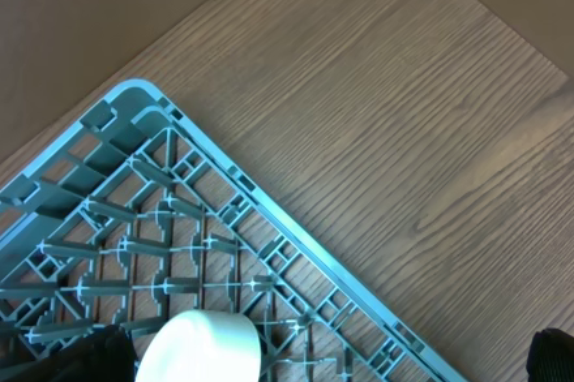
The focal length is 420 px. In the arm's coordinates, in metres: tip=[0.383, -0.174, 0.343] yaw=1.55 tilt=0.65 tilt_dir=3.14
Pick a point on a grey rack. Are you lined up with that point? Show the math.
Grey rack: at (82, 254)
Going straight down, the gripper lands at: (334, 303)
Error right in the image ≈ -0.261 m
Error up in the image ≈ 0.046 m
Image right, in the arm's axes = (cos(yaw), sin(yaw)) = (cos(1.55), sin(1.55)) = (0.021, 1.000)
Image up, in the arm's axes = (-sin(yaw), cos(yaw)) = (-1.000, 0.021)
Move = error right × image right + error up × image up = -0.261 × (0.021, 1.000) + 0.046 × (-1.000, 0.021) = (-0.051, -0.260) m
Target = tip + move = (0.383, -0.174) + (-0.051, -0.260) = (0.332, -0.434) m
Distance to move = √((-0.051)² + (-0.260)²) = 0.265 m
Lined up (within 0.02 m)? 0.265 ≥ 0.02, so no
